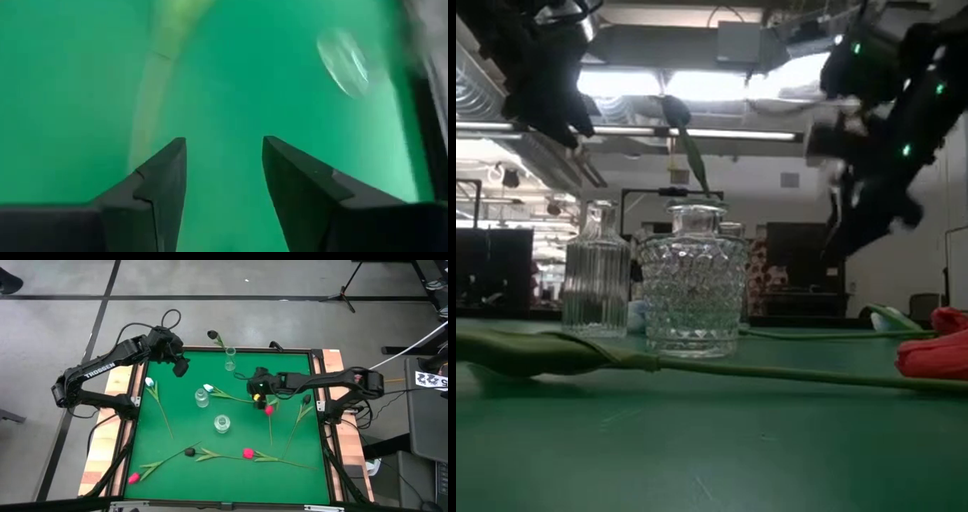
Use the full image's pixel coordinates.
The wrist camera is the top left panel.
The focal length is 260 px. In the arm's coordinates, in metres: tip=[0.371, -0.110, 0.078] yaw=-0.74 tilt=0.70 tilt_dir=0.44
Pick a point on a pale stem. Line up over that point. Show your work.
Pale stem: at (150, 100)
Where the gripper would land: (176, 162)
Gap right in the picture ≈ -0.020 m
Gap up in the picture ≈ 0.043 m
Picture right, in the arm's axes = (cos(yaw), sin(yaw)) = (cos(-0.74), sin(-0.74)) = (0.738, -0.674)
Picture up, in the arm's axes = (-sin(yaw), cos(yaw)) = (0.674, 0.738)
Move = gap right × picture right + gap up × picture up = -0.020 × (0.738, -0.674) + 0.043 × (0.674, 0.738) = (0.014, 0.045) m
New position = tip + move = (0.371, -0.110) + (0.014, 0.045) = (0.385, -0.065) m
Length of the move = √(0.014² + 0.045²) = 0.047 m
Already lined up (within 0.02 m)? 0.047 ≥ 0.02, so no
